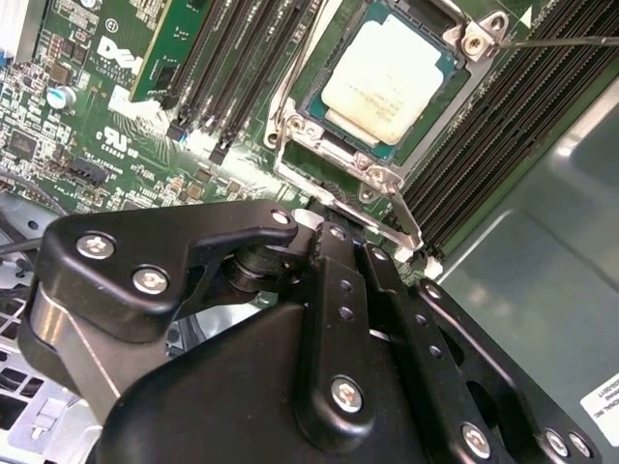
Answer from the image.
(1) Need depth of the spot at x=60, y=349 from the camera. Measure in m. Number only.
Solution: 0.069
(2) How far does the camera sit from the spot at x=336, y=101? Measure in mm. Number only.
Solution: 169
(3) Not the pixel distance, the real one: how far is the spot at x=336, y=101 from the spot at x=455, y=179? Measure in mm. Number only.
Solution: 74
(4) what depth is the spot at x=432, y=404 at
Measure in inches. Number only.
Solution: 2.8
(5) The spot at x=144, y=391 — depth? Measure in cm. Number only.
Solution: 5.4
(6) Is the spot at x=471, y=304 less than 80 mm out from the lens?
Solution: no
